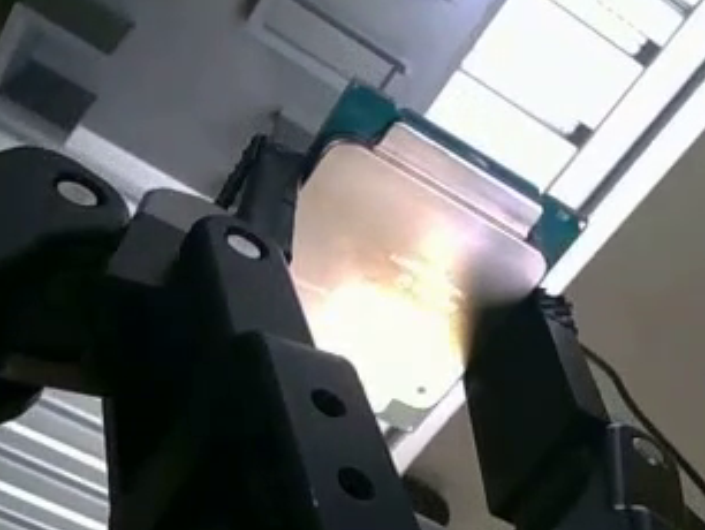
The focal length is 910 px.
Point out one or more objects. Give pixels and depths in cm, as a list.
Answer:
- cpu (411, 229): 14.2 cm

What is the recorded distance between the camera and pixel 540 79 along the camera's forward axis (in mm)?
349

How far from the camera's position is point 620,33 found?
33.9 centimetres

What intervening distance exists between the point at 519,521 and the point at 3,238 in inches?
3.05

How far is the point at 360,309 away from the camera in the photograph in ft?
0.490

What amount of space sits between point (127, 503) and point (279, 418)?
0.025m

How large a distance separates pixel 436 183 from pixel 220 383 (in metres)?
0.061

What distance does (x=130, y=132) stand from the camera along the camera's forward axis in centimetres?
35.6

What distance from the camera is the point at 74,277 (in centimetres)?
10.2

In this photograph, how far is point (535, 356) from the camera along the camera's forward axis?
0.141 metres

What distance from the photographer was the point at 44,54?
1.109ft

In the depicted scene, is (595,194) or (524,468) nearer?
(524,468)

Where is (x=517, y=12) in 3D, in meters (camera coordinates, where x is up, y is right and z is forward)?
(0.093, 0.061, 0.336)

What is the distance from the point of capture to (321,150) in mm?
136

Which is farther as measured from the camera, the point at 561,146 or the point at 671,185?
the point at 671,185

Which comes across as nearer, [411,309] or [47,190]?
[47,190]

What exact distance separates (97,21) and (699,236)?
3.690 ft

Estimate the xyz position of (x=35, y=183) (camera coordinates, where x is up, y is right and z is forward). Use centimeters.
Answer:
(0.9, -3.6, 10.3)
